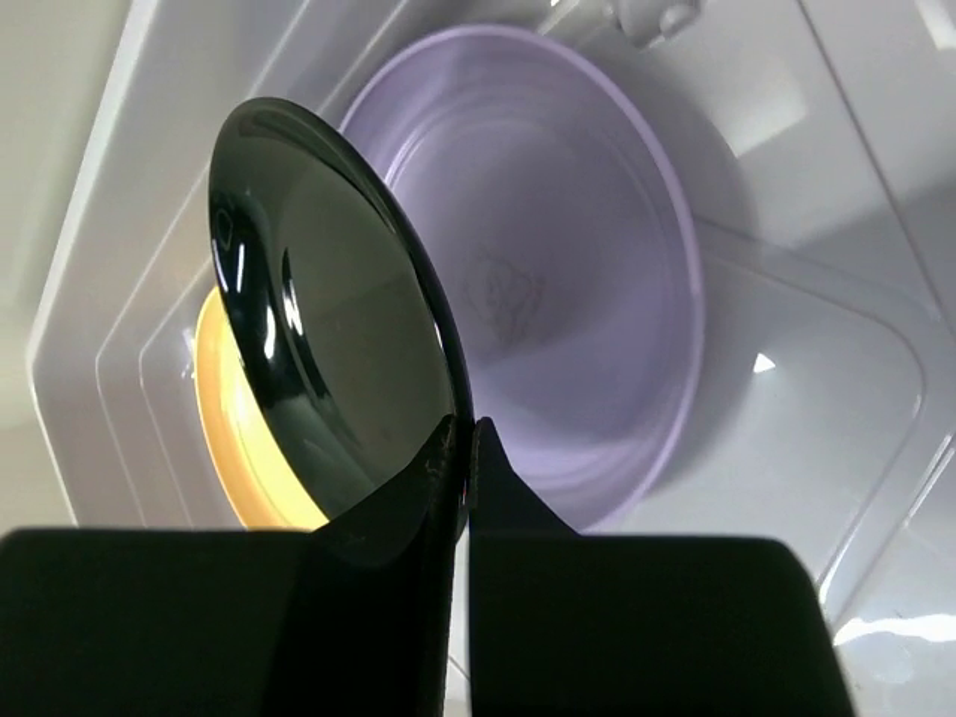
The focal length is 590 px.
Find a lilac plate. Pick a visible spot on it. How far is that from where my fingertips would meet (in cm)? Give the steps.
Where the fingertips would meet: pixel (468, 429), depth ≈ 14.9 cm
Lilac plate: pixel (532, 179), depth ≈ 22.3 cm
Forward = object depth − fingertip depth = 22.3 − 14.9 = 7.4 cm
Right of the fingertips ≈ 2.1 cm
Down from the fingertips ≈ -8.5 cm
Total distance = √(forward² + right² + down²) = √(7.4² + 2.1² + (-8.5)²) = 11.5 cm
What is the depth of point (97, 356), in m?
0.444
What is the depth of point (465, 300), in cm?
26.2
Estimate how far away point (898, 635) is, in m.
0.171
